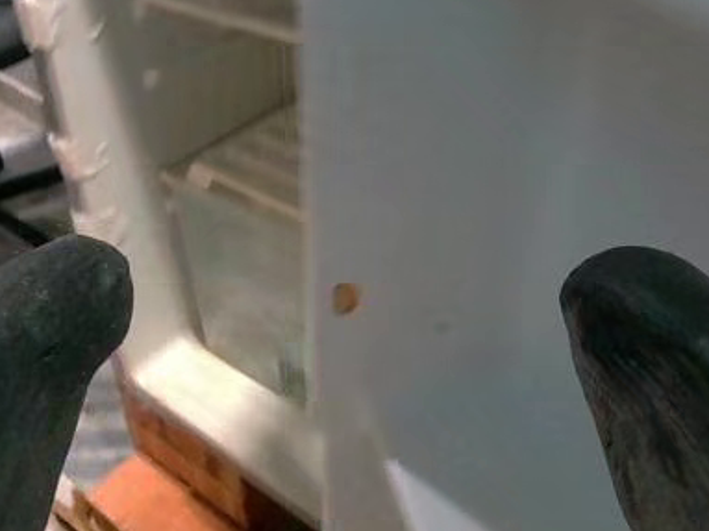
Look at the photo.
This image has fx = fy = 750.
Pixel (x=397, y=433) has a depth from the camera of 28.5 centimeters.
The distance between the lens and pixel (x=684, y=469) is 7.8 centimeters.
Looking through the camera, pixel (x=632, y=380) is about 8.6 centimeters away.
The range from the camera to pixel (x=637, y=304) is 8.7 centimeters.
The camera depth at pixel (x=319, y=37) is 20.0 centimeters.
In the comparison between pixel (x=163, y=254) and pixel (x=380, y=23), the closer to the camera is pixel (x=380, y=23).
